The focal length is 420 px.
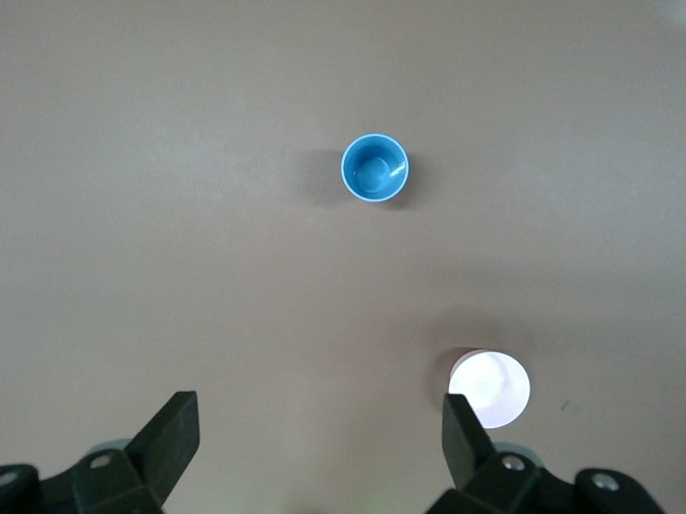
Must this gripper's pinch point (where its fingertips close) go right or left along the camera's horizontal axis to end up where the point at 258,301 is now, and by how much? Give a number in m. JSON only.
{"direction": "left", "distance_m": 0.126}

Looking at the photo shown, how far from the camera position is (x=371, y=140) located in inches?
20.99

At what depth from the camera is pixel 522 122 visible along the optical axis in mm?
601

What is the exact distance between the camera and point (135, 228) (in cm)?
63.9

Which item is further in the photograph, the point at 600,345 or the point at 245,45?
the point at 600,345

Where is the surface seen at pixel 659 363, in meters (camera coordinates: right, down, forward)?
(0.488, 0.159, 0.642)

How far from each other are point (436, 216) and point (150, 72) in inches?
18.68

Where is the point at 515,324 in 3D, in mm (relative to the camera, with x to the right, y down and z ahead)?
(261, 98, 641)

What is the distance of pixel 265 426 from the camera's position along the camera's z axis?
2.217 ft

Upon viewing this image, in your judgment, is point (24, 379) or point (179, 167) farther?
point (24, 379)

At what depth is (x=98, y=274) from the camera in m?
0.650

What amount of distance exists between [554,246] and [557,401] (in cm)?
24.7

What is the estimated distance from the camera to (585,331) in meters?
0.639

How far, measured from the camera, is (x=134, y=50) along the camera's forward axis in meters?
0.604

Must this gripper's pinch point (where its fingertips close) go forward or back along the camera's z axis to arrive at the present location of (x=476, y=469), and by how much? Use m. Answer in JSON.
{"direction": "back", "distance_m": 0.052}

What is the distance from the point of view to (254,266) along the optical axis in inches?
25.24

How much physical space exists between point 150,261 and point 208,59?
1.038 ft

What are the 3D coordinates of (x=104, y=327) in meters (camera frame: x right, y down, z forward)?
(-0.388, 0.105, 0.662)

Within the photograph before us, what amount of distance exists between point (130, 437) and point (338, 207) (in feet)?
1.689

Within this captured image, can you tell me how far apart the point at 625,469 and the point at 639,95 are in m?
0.581

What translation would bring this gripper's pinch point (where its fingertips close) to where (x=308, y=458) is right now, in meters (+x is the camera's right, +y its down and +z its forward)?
(-0.053, 0.263, 0.517)

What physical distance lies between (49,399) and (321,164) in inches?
23.27

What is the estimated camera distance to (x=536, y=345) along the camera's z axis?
2.113 ft

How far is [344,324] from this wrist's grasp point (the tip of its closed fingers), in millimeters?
486
